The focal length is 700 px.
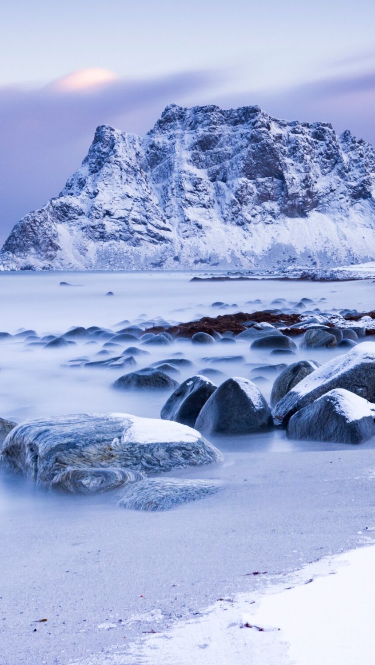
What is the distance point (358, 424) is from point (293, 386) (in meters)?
1.46

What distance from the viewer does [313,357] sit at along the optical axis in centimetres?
1013

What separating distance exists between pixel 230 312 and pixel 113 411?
1517cm

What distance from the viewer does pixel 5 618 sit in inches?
93.3

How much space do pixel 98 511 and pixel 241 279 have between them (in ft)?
185

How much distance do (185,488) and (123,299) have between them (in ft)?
101

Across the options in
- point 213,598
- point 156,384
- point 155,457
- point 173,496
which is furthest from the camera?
point 156,384

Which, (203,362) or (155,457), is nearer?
(155,457)

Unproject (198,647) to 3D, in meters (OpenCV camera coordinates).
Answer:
(0.03, 0.83, 1.89)

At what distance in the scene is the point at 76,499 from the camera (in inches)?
164

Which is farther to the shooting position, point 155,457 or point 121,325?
point 121,325

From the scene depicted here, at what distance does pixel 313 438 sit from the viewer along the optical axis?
535 centimetres

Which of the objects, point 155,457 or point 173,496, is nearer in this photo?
point 173,496

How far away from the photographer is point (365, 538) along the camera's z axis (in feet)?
8.90

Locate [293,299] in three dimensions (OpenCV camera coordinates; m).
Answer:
(4.25, -1.33, 28.27)

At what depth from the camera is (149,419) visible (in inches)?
195

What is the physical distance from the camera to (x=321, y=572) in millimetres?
2320

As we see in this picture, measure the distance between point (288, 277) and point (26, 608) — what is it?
59.0m

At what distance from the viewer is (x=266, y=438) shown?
560 centimetres

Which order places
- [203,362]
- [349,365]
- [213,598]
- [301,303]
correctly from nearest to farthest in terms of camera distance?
[213,598] < [349,365] < [203,362] < [301,303]

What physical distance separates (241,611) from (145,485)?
1982 millimetres

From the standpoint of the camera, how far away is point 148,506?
3777 millimetres

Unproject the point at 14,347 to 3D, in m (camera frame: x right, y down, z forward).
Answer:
(-3.36, 0.30, 13.50)
